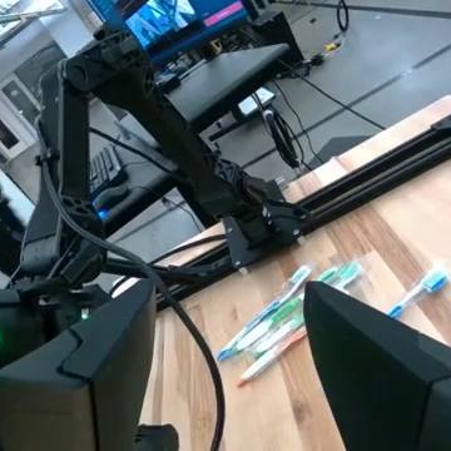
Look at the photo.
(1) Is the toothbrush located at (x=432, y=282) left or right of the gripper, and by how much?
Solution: right: 26.3 centimetres
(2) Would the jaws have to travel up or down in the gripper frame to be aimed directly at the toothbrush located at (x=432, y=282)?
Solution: down
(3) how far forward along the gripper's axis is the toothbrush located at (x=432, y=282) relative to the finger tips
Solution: 31.4 centimetres
